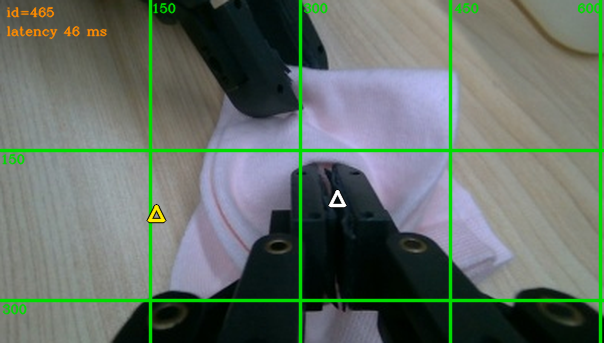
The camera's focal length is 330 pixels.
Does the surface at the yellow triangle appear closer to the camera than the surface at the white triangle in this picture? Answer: No.
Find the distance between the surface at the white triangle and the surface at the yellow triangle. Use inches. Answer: 2.8 in.
